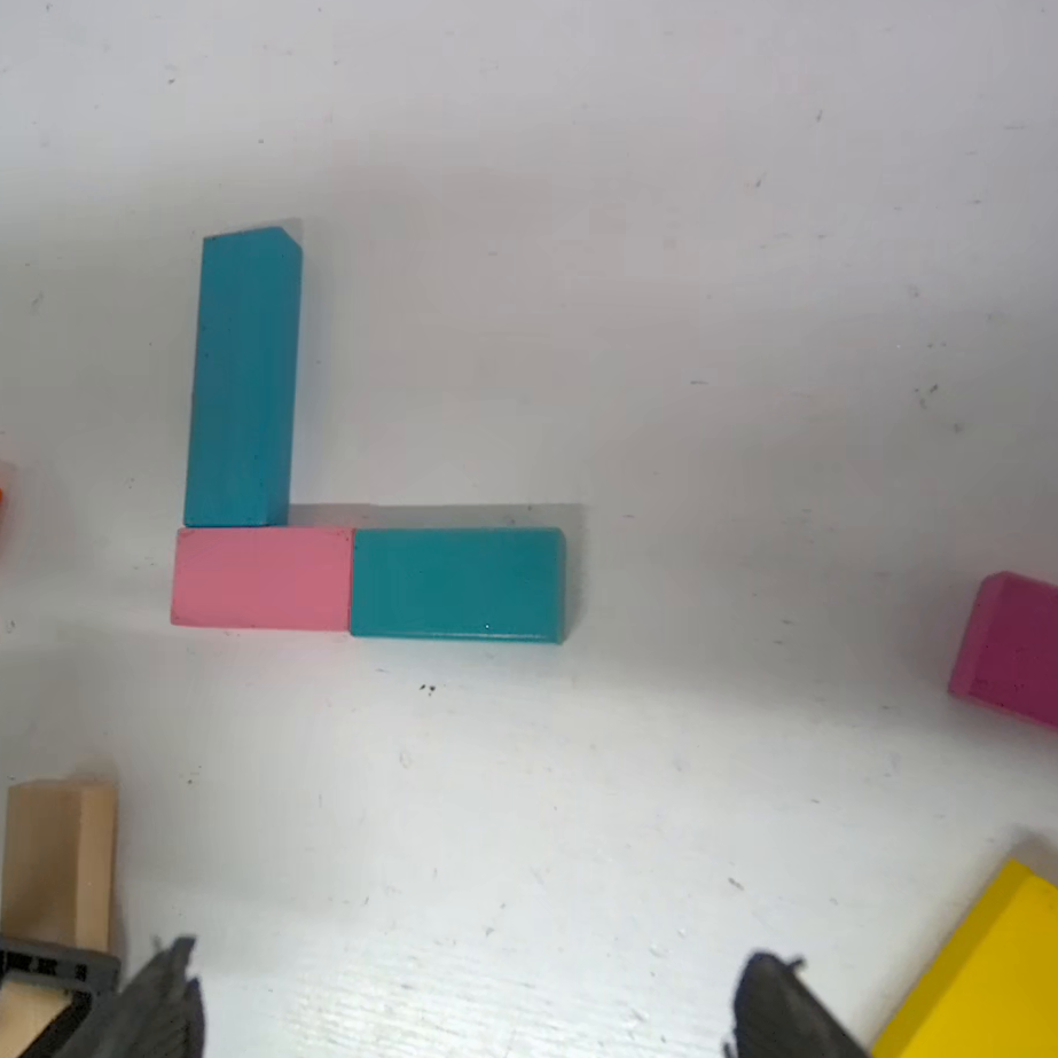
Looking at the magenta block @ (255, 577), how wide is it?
27 millimeters
